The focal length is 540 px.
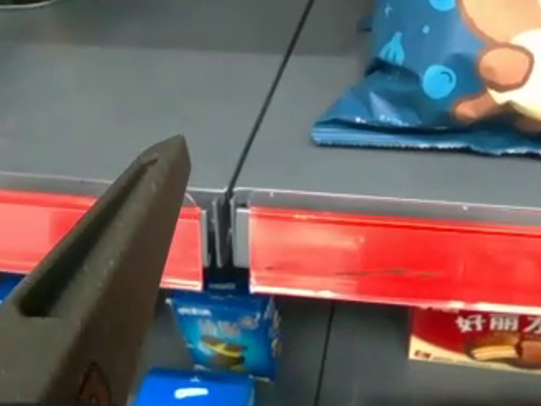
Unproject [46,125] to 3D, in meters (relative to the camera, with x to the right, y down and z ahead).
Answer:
(-0.118, -0.042, 0.310)

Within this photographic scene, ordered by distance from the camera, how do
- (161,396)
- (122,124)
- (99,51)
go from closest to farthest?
(122,124) → (99,51) → (161,396)

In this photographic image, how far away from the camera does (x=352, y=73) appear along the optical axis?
32.7 cm

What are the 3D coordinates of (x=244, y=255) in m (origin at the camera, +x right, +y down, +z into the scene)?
(-0.011, 0.024, 0.254)

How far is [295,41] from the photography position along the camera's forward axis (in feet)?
1.197

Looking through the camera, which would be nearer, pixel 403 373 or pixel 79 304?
pixel 79 304

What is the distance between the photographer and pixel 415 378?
62.6 cm

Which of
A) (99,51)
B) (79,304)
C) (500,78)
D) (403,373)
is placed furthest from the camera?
(403,373)

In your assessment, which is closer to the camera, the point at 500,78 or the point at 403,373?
the point at 500,78

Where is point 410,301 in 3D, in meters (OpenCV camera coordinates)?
(0.064, 0.045, 0.241)

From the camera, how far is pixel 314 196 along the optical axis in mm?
245

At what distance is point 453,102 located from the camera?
232mm

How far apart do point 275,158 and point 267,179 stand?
1.8 cm

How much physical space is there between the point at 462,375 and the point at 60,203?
51.9cm

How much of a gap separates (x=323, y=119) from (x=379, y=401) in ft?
1.477

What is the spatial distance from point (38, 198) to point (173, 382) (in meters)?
0.288

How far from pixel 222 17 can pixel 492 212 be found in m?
0.266

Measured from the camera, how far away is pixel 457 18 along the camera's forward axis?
0.218 meters

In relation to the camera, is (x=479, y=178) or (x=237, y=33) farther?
(x=237, y=33)

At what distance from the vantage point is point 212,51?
14.27 inches

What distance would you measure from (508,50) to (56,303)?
7.94 inches

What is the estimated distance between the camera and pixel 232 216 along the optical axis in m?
0.252

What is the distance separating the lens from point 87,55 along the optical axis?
37.2cm
